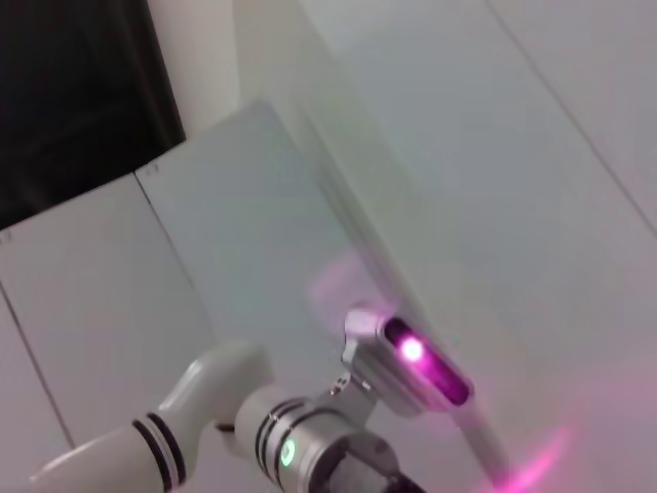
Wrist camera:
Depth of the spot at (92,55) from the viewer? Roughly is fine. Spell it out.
two hundred sixty-seven centimetres
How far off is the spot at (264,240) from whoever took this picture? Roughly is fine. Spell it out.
one hundred twenty-five centimetres
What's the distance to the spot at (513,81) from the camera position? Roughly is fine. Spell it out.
fifty-six centimetres
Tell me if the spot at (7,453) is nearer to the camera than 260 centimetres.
yes
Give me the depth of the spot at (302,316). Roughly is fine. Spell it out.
one hundred twenty-two centimetres
